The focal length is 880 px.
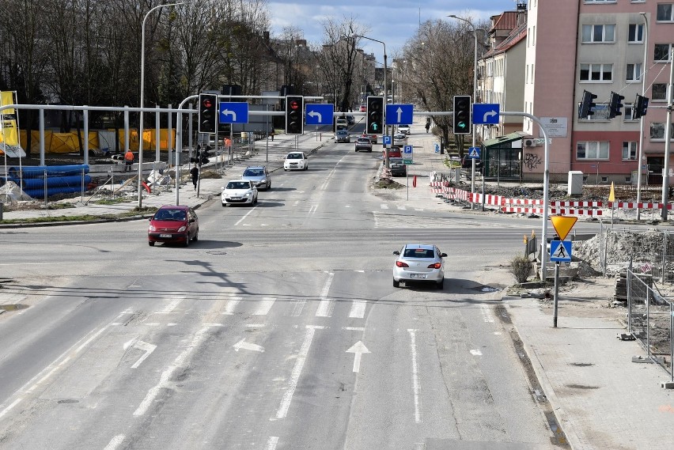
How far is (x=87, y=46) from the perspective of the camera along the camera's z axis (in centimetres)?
7831

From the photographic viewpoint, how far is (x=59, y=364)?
17.3m

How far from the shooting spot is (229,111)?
4116 cm

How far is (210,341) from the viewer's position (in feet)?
64.3

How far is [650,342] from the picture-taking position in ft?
63.9

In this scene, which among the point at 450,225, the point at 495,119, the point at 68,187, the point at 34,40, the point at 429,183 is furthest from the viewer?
the point at 34,40

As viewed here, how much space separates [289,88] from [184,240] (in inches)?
419

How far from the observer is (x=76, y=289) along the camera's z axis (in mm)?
25281

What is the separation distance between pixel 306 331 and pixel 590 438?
8.59 m

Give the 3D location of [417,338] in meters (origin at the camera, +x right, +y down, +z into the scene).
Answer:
(1.88, 2.65, 20.67)

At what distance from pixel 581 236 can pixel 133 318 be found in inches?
783

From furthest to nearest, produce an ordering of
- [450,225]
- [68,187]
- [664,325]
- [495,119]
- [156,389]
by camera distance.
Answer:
[68,187] > [450,225] > [495,119] > [664,325] > [156,389]

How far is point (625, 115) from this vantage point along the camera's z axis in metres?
62.8

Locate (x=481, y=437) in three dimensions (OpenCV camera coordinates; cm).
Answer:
(225, 332, 1378)

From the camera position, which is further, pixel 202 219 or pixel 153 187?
pixel 153 187

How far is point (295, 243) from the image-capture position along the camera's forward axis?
35219 millimetres

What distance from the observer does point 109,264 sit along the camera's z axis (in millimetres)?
29438

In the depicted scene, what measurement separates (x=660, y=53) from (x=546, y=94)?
26.9 feet

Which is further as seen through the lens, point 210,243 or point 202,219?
point 202,219

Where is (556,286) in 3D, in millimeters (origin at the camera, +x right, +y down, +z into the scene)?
(5249, 1475, 21125)

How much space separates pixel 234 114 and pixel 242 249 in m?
10.1

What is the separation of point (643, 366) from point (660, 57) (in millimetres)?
49332
